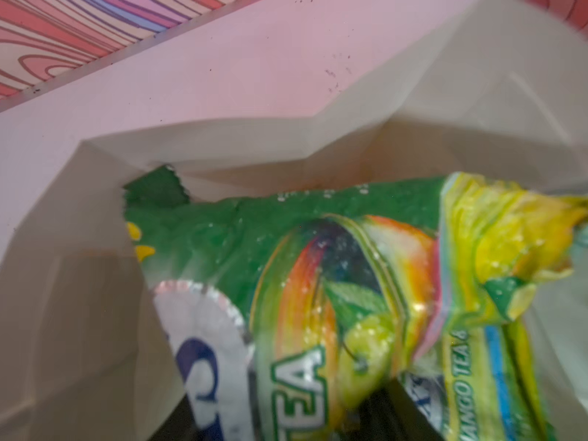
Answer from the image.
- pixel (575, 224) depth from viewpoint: 2.6 inches.
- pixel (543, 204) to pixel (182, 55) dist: 17.3 inches.
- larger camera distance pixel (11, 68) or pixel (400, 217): Pixel (11, 68).
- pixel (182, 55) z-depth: 14.3 inches.
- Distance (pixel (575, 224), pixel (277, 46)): 15.8 inches.
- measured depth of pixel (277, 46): 14.4 inches.
